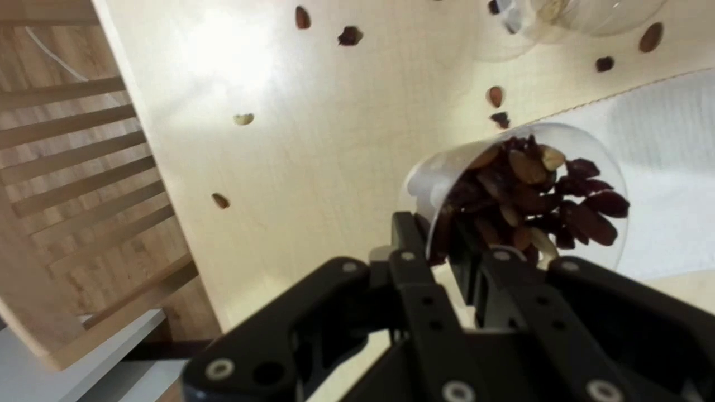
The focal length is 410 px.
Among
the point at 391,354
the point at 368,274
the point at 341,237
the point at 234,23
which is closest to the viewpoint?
the point at 391,354

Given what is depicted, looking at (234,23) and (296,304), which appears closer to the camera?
(296,304)

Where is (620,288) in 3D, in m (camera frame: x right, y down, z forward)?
(0.070, 0.023, 0.110)

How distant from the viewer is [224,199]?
0.506 meters

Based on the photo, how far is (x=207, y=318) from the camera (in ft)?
5.270

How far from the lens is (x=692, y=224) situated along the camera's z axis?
0.373 meters

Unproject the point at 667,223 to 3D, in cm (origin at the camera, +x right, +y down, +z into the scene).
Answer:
(28.3, 2.0, 37.8)

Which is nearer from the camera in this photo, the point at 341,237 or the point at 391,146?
the point at 391,146

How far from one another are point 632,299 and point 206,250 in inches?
20.30

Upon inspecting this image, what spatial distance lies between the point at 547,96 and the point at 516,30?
0.213 ft

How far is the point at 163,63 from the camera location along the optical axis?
1.528 feet

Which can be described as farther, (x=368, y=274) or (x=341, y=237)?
(x=341, y=237)

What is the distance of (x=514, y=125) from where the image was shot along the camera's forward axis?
388 mm

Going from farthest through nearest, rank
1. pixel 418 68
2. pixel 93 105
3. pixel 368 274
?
pixel 93 105 → pixel 418 68 → pixel 368 274

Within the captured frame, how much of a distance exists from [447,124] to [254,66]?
213mm

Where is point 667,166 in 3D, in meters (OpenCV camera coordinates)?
(0.270, -0.031, 0.361)

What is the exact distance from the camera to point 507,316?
0.337 feet

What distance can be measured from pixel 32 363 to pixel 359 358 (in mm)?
1631

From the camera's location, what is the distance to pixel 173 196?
0.527 metres

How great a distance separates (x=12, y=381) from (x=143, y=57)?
1602mm

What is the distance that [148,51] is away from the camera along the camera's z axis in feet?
1.528

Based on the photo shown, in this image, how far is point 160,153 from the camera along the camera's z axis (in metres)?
0.510

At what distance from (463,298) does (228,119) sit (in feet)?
1.296
